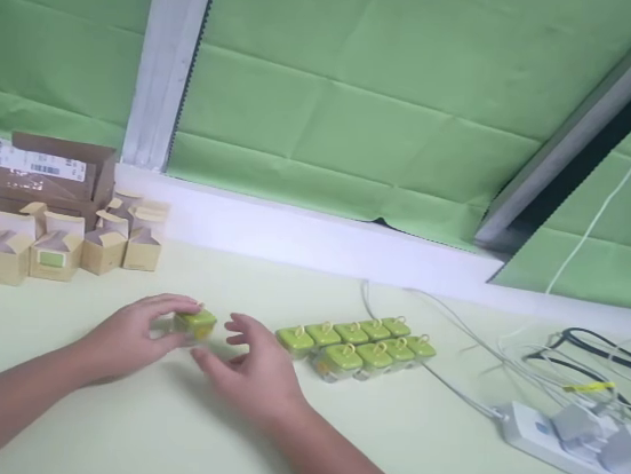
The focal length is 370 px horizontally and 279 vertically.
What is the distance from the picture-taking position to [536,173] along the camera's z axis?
0.847 m

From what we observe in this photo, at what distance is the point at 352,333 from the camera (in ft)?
1.722

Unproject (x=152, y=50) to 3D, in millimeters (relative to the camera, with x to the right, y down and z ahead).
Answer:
(-263, -398, 564)

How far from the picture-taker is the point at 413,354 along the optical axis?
1.753 feet

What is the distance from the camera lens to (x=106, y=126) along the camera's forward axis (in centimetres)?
67.5

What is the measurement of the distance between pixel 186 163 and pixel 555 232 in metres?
0.744

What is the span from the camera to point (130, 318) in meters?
0.337

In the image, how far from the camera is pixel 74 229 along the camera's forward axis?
1.492ft

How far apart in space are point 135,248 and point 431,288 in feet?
2.038

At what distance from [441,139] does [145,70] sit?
0.565m

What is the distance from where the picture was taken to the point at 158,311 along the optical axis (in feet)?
1.203

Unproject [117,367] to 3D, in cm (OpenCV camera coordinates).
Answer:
(-17.8, 15.7, 29.7)

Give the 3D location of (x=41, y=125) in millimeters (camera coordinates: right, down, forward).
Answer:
(-537, -294, 641)

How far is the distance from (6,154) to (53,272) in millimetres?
216

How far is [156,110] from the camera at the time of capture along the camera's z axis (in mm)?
618

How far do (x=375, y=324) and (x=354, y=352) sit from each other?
0.335 feet

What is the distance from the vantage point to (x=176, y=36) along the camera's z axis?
557 mm

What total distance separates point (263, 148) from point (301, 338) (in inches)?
18.48
